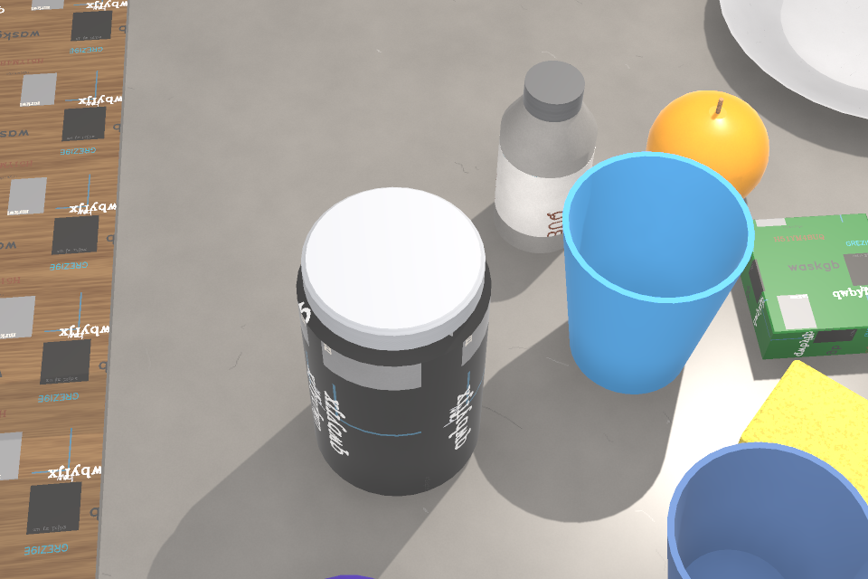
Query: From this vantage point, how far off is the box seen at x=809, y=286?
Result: roughly 26.5 in
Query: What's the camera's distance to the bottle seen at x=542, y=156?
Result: roughly 25.7 in
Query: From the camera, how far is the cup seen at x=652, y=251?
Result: roughly 26.3 in
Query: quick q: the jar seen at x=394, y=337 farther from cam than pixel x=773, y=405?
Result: no
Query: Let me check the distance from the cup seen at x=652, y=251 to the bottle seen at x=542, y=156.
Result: roughly 3.0 in
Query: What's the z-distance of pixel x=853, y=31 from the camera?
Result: roughly 32.0 in
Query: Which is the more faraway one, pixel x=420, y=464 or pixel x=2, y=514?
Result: pixel x=2, y=514
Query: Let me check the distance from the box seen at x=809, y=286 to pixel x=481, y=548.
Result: roughly 8.7 in
